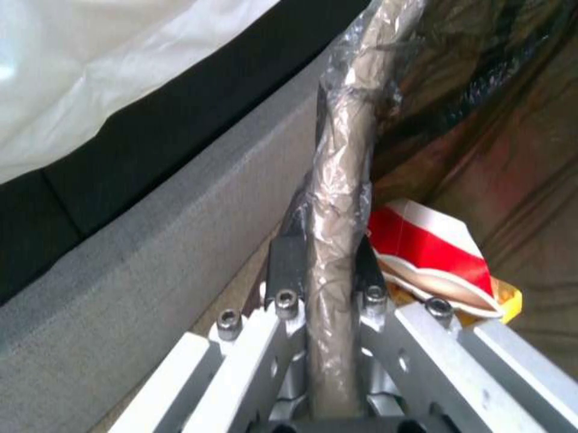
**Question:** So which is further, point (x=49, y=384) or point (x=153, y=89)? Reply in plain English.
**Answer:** Of point (x=49, y=384) and point (x=153, y=89), the one sitting further away is point (x=49, y=384).

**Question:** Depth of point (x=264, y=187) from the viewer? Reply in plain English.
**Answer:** The depth at point (x=264, y=187) is 0.514 m.

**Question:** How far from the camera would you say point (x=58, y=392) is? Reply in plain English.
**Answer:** Along the camera's viewing axis, point (x=58, y=392) is 0.325 m out.

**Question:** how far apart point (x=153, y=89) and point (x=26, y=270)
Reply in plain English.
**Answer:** Point (x=26, y=270) lies at a distance from point (x=153, y=89) of about 0.183 m.

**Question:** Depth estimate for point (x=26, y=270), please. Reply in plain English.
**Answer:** Point (x=26, y=270) has a depth from the camera of 0.283 m.

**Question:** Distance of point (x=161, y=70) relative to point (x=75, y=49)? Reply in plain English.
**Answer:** Going straight from point (x=75, y=49) to point (x=161, y=70) covers 0.072 m.

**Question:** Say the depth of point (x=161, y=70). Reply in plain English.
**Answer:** As far as I can tell, point (x=161, y=70) is 0.261 m from the camera.

